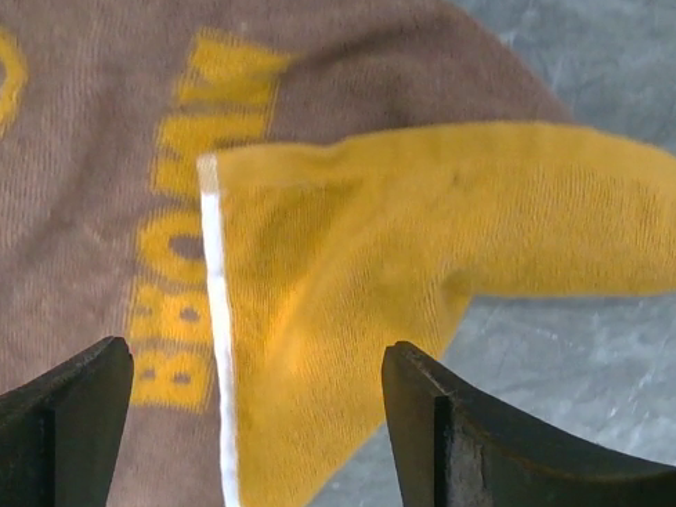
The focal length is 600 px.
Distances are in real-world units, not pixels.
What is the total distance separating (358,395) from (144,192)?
10.6 centimetres

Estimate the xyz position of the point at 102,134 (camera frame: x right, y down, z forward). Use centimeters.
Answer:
(-8.0, -4.0, 19.9)

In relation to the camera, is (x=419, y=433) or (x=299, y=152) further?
(x=299, y=152)

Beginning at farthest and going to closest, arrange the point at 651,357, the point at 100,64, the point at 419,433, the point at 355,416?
the point at 651,357 > the point at 355,416 > the point at 100,64 > the point at 419,433

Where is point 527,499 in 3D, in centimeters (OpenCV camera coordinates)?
(1.9, 2.5, 6.3)

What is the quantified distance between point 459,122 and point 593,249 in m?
0.062

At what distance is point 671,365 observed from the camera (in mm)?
270

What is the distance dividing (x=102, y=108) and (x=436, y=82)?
0.116 meters

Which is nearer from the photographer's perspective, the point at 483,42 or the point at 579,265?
the point at 579,265

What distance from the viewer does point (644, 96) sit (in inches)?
9.52

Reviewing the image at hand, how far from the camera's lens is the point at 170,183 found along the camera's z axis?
0.211 meters

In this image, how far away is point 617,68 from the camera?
237mm

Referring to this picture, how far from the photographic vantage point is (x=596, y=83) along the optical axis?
0.236 metres

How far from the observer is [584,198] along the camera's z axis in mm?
195

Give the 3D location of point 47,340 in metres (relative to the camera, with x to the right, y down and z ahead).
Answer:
(-0.106, 0.032, 0.208)

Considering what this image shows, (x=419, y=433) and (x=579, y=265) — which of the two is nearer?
(x=419, y=433)

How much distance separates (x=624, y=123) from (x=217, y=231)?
6.31 inches

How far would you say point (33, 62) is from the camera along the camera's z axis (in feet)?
0.619

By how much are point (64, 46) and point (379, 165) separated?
4.40 inches

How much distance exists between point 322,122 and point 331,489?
0.148 meters

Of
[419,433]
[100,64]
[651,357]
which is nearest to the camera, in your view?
[419,433]

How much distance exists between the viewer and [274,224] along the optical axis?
0.211 meters

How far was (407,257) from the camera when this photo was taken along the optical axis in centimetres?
19.9
